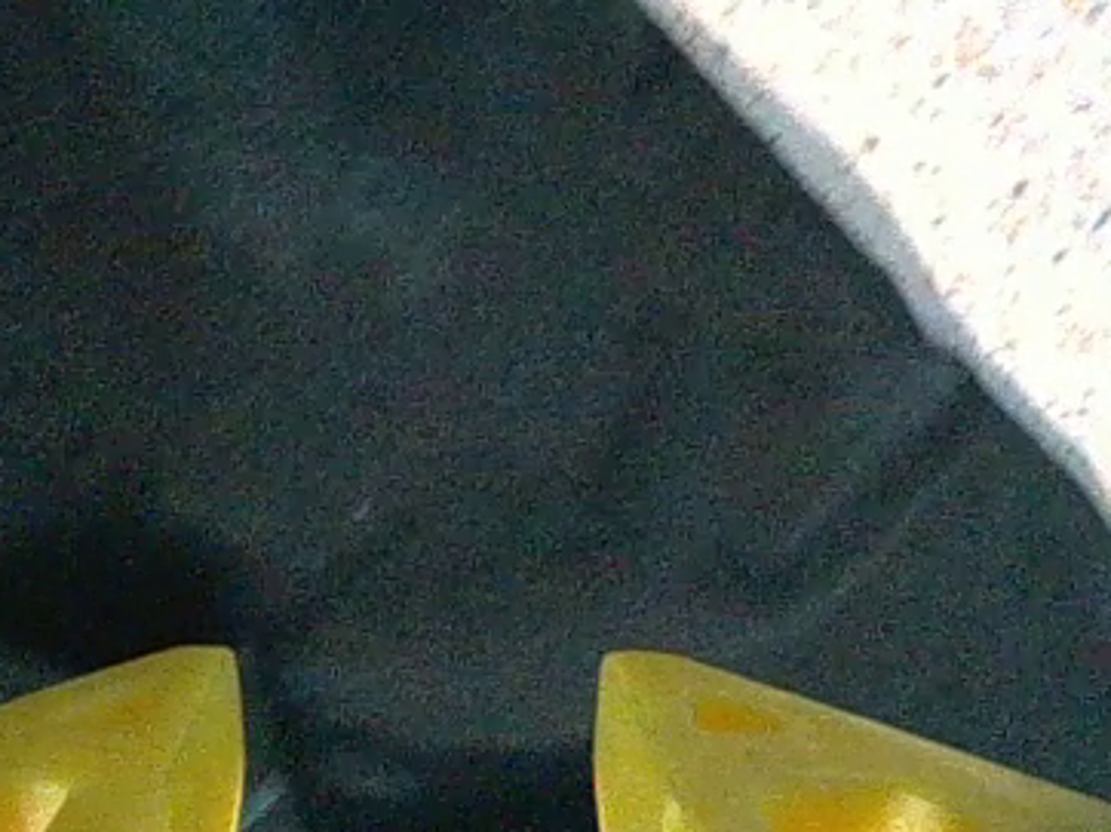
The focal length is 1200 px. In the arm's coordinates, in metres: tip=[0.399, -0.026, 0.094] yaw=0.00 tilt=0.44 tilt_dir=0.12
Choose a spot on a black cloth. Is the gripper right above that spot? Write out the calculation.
Black cloth: pixel (50, 179)
Where the gripper would land: (177, 316)
Gap right in the image ≈ -0.013 m
Gap up in the image ≈ 0.020 m
Image right, in the arm's axes = (cos(yaw), sin(yaw)) = (cos(0.00), sin(0.00)) = (1.000, 0.000)
Image up, in the arm's axes = (-sin(yaw), cos(yaw)) = (0.000, 1.000)
Move = gap right × image right + gap up × image up = -0.013 × (1.000, 0.000) + 0.020 × (0.000, 1.000) = (-0.013, 0.020) m
Goal = tip + move = (0.399, -0.026) + (-0.013, 0.020) = (0.386, -0.006) m
Length of the move = √((-0.013)² + 0.020²) = 0.024 m
Lined up (within 0.02 m)? 0.024 ≥ 0.02, so no
